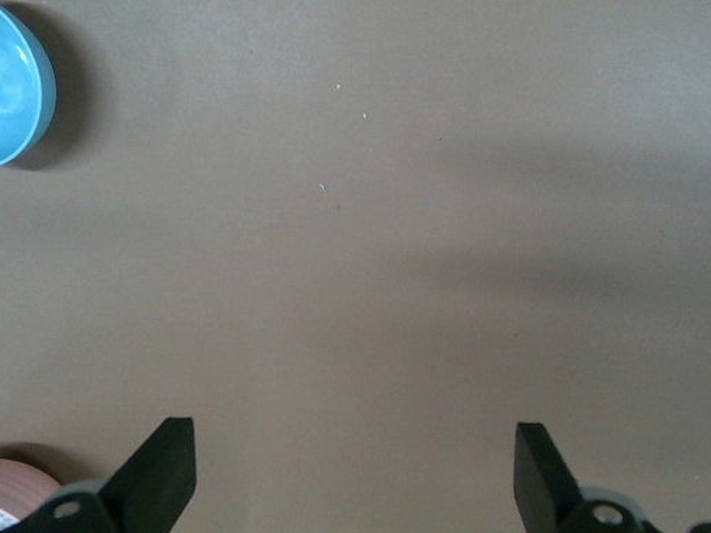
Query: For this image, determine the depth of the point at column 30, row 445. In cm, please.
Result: 58.0 cm
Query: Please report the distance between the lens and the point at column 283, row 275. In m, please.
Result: 0.506 m
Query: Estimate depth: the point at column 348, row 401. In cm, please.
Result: 54.3 cm
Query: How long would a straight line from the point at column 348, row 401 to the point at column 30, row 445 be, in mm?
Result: 330 mm
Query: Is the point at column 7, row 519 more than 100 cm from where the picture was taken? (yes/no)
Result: no
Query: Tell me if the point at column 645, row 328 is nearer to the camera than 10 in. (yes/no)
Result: no
